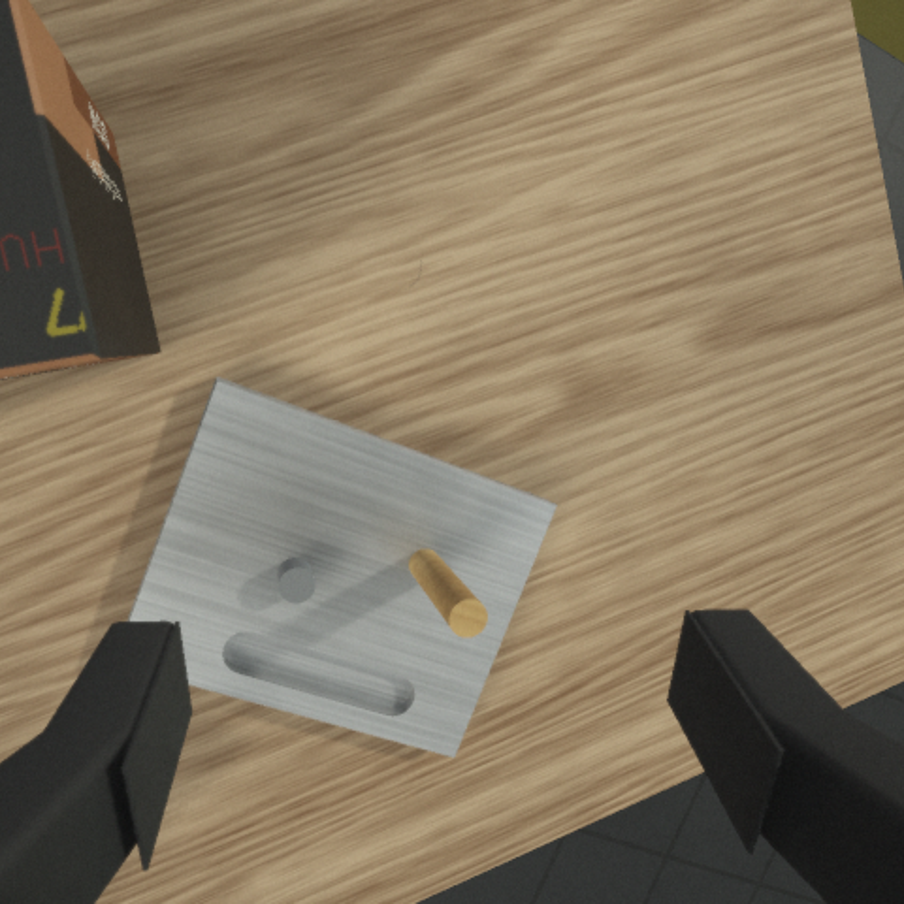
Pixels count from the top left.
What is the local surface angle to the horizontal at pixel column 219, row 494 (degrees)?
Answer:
0
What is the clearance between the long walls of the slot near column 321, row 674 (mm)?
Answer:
10
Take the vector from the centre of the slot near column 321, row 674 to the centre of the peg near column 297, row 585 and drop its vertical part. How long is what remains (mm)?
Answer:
25
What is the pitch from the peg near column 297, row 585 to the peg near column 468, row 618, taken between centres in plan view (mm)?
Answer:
30
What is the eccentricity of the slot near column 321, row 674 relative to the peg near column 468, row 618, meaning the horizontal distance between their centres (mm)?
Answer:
35
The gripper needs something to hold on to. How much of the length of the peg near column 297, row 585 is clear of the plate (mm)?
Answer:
8
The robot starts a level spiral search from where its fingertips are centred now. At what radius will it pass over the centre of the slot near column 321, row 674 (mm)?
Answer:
30
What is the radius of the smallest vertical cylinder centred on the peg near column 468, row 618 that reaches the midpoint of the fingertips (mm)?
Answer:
13
